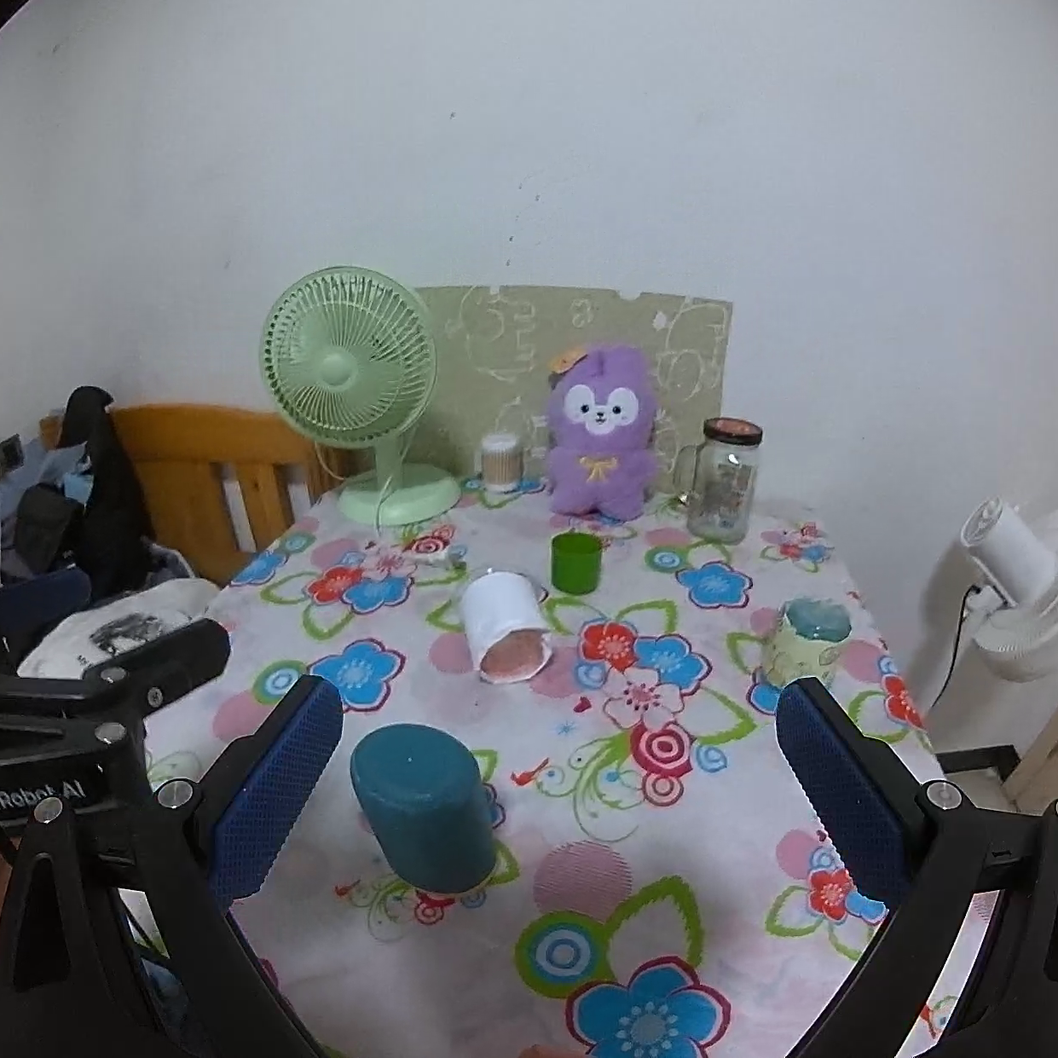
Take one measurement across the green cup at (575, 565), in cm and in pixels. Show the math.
Actual size: about 6.8 cm
Edge pixels: (575, 594), (577, 531)
Size in the image = sqrt((577 - 575)^2 + (594 - 531)^2) = 63 px
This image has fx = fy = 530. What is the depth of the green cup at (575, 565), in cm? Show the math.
Distance = focal length * actual size / size in the image = 530 * 6.8 / 63 = 57.2 cm
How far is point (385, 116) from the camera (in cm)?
54.2
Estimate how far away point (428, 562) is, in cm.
56.5
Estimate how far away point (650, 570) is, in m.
0.569
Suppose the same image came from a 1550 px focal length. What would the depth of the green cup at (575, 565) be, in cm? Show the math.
Distance = focal length * actual size / size in the image = 1550 * 6.8 / 63 = 167.3 cm
